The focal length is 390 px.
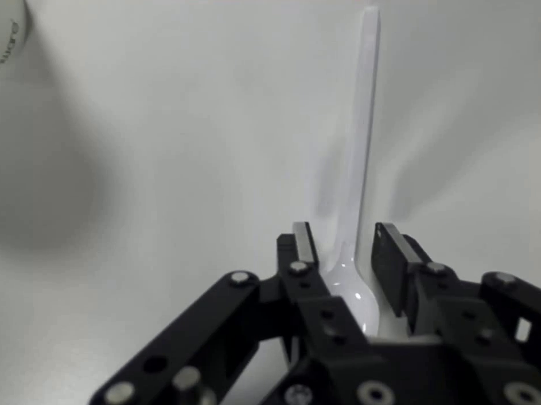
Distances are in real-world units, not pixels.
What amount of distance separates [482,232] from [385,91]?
7.9 centimetres

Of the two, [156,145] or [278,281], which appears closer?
[278,281]

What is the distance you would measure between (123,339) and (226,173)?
102mm

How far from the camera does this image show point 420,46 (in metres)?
0.16

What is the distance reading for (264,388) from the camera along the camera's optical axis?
0.692 feet

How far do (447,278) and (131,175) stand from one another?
133 mm

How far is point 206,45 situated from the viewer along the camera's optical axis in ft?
0.52

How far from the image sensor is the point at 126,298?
19.3cm

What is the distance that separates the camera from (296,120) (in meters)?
0.17

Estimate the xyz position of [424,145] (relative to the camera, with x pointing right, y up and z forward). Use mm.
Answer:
(66, 25, 169)

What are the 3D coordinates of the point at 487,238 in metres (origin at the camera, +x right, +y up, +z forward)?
(0.099, -0.016, 0.180)

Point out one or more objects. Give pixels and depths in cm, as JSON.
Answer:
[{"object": "white spoon", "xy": [361, 126], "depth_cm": 16.7}, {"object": "tabletop", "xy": [192, 138], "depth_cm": 17.0}]

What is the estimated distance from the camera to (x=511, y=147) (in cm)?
16.9

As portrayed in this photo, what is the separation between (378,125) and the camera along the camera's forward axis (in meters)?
0.17

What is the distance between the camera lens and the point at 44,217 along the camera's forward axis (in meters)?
0.18

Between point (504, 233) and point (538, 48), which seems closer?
point (538, 48)

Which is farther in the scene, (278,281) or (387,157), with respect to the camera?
(387,157)

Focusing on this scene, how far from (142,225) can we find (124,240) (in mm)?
12
